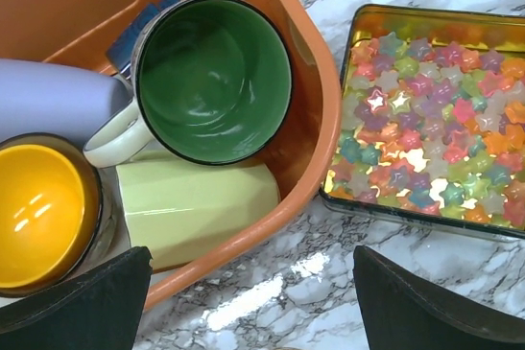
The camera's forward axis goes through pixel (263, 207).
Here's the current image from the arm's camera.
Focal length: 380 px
### How is the green mug positioned relative to the gripper's fingertips? Answer with x, y, z in inches, where the camera axes are x right, y down, z forward.
-1.5, -5.2, 7.1

